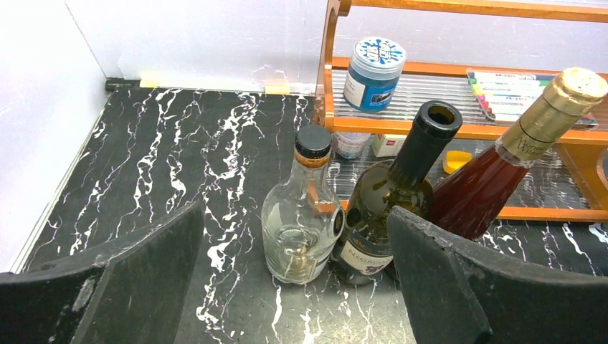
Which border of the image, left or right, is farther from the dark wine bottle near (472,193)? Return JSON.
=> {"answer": "left"}
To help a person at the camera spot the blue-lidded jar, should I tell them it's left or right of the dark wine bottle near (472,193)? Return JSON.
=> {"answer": "left"}
